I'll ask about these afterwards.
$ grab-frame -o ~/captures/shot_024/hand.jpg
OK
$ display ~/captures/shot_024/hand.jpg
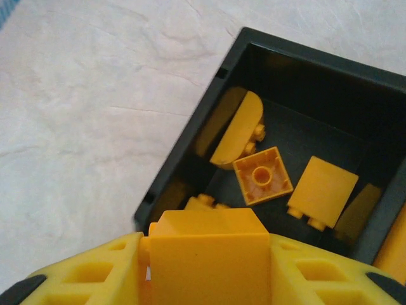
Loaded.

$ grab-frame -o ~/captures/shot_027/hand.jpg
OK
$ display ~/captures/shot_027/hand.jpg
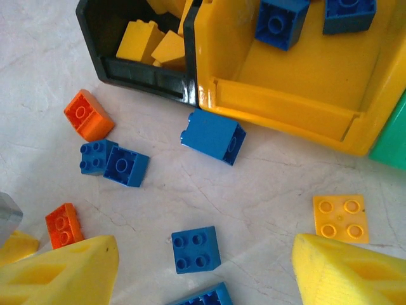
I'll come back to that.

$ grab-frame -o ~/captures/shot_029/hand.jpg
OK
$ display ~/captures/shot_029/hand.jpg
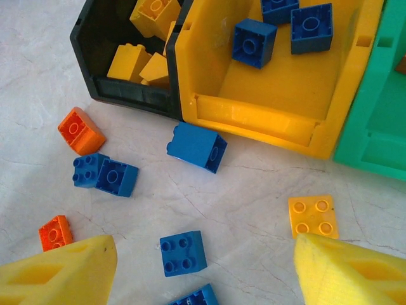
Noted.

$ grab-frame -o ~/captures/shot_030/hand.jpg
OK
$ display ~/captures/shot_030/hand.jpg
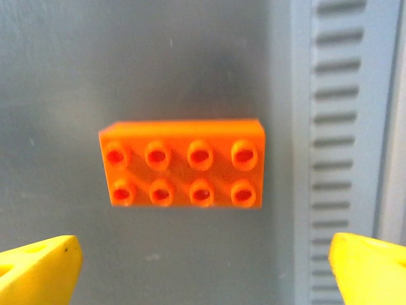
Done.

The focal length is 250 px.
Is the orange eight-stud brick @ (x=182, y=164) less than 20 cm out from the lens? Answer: Yes
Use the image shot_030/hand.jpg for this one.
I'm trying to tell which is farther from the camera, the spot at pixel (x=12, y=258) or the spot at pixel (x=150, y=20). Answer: The spot at pixel (x=150, y=20) is the farther one.
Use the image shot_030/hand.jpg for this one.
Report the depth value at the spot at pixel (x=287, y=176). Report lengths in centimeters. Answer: About 11.8 cm.
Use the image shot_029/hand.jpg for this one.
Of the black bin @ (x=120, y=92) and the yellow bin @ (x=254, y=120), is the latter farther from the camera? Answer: No
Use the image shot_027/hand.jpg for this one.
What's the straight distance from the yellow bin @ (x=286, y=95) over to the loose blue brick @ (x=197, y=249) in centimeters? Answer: roughly 12.9 cm
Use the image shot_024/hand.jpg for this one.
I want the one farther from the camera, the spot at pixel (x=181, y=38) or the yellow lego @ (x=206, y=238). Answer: The spot at pixel (x=181, y=38) is the more distant one.
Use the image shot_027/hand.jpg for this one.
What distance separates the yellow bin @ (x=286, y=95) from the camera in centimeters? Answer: Roughly 16.2 cm from the viewpoint.
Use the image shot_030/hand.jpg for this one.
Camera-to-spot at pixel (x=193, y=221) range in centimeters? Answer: 13.1 cm from the camera.
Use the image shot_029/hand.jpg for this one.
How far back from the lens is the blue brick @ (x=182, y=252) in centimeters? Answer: Approximately 20.4 cm.
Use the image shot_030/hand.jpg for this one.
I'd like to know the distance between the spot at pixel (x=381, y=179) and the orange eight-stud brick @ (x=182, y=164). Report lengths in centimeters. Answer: It comes to 9.1 cm.
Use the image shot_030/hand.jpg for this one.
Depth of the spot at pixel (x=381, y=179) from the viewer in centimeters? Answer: It's about 11.2 cm away.
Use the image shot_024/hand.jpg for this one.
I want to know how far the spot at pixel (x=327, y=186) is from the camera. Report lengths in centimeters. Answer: Looks like 16.6 cm.
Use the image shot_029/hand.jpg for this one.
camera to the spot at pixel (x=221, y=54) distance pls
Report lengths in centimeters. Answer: Roughly 22.5 cm from the viewpoint.
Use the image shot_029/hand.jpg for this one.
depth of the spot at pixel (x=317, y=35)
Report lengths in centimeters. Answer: 20.7 cm or so.
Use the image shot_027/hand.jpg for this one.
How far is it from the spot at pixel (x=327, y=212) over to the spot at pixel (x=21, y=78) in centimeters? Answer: About 41.5 cm.
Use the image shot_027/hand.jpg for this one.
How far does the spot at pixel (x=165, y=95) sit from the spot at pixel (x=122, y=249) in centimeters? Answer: About 15.1 cm, straight-line.
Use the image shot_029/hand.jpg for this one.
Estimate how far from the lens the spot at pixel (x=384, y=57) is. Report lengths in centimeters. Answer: The spot at pixel (x=384, y=57) sits about 12.9 cm away.
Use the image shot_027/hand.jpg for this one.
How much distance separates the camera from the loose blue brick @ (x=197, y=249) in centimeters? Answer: I'd say 19.1 cm.
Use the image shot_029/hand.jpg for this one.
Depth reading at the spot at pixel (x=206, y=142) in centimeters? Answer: Approximately 20.8 cm.
